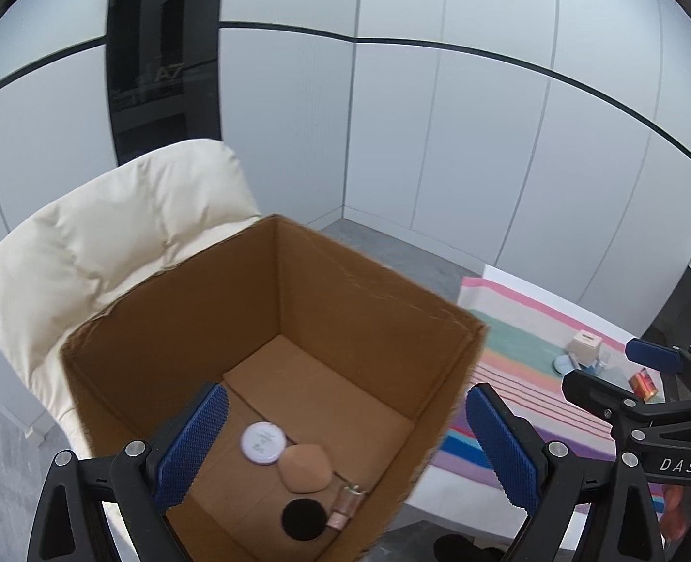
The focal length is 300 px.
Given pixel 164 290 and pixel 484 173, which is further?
pixel 484 173

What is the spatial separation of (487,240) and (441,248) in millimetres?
246

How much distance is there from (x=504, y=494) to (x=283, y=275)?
0.411m

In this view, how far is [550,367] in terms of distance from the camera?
0.408 meters

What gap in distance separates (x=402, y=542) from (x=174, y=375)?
2.189ft

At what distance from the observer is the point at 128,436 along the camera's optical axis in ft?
0.760

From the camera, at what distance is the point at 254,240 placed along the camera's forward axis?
337 millimetres

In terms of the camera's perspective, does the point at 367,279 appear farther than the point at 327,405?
No

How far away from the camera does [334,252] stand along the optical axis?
326mm

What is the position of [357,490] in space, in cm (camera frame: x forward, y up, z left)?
(28.8, -24.6, -1.4)

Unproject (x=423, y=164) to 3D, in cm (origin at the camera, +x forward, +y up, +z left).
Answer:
(127.7, 54.5, -36.1)

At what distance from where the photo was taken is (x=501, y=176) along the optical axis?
108.2 cm

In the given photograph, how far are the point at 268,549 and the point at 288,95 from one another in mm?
1302

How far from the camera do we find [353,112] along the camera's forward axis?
4.383 ft

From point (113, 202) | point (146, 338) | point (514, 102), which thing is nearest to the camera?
point (146, 338)

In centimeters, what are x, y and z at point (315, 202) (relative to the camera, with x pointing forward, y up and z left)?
(146.6, 39.6, 14.9)

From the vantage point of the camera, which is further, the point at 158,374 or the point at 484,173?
the point at 484,173

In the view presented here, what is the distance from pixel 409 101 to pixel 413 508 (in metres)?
1.410

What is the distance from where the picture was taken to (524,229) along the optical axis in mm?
1127

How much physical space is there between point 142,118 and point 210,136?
0.262m

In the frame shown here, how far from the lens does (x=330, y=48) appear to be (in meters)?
1.022

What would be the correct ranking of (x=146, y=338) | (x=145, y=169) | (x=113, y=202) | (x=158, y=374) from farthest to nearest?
1. (x=145, y=169)
2. (x=113, y=202)
3. (x=158, y=374)
4. (x=146, y=338)

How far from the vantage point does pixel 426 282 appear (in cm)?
130.6
